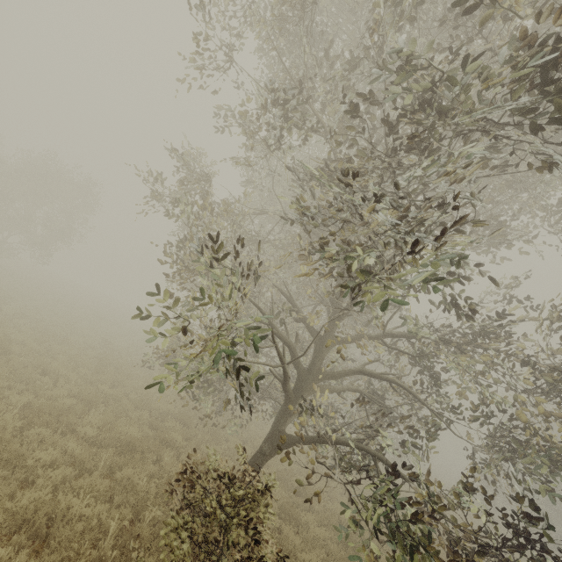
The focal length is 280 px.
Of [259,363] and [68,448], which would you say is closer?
[259,363]

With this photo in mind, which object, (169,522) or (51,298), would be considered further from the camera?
(51,298)

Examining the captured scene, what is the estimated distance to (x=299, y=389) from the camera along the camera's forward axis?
790 centimetres

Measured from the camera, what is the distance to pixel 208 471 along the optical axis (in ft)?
16.1

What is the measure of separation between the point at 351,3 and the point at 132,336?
26.1 metres

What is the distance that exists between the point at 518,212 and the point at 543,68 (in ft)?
21.3

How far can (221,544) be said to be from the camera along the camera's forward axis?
431 centimetres

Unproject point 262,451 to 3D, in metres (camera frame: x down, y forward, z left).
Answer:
(4.53, 7.45, 0.50)

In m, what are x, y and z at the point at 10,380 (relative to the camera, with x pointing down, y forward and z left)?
(3.02, 8.51, 8.18)

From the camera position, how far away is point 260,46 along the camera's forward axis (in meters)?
8.74

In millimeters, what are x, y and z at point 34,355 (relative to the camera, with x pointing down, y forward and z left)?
(2835, 10734, 9409)

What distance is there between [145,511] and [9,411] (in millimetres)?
4536

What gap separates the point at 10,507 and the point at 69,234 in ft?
84.7

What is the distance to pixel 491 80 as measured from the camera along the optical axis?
2.88 metres

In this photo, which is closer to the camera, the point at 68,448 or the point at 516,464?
the point at 516,464

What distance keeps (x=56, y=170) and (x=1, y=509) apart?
94.2 feet

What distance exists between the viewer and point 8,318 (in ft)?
44.3

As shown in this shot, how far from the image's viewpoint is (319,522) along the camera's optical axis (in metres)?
9.15

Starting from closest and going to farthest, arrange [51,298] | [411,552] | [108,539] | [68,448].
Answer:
[411,552] < [108,539] < [68,448] < [51,298]

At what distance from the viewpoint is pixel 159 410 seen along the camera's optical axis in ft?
39.0

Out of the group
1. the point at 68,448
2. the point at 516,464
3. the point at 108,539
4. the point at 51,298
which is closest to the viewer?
the point at 108,539

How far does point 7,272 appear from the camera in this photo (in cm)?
2494
